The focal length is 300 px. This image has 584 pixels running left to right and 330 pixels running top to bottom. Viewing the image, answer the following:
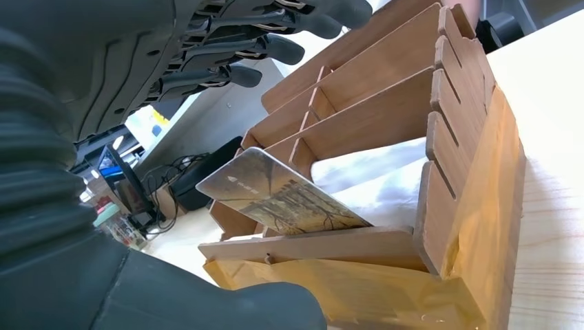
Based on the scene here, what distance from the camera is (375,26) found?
0.201 m

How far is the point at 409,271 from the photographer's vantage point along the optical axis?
10.3cm

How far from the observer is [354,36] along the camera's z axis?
0.703ft

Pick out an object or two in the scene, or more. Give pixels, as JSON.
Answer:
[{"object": "room key card", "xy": [282, 199]}]
